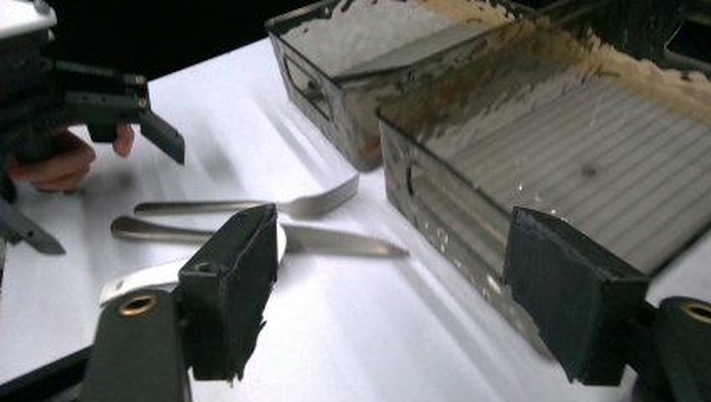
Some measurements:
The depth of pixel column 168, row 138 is 0.261 metres.
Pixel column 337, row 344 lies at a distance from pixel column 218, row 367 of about 0.145 metres.
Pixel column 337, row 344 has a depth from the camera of 0.204 metres.
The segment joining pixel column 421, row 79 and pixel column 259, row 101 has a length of 0.200 metres.
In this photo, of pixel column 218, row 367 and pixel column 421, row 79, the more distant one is pixel column 421, row 79.
